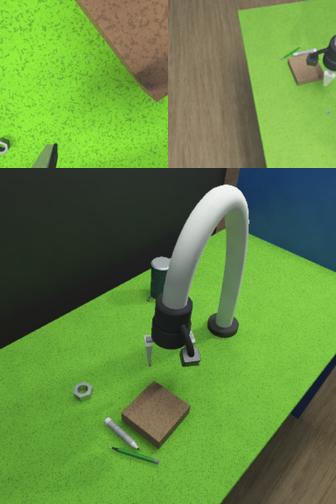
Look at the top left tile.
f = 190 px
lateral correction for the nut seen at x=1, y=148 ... left
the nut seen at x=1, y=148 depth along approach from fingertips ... 6.8 centimetres
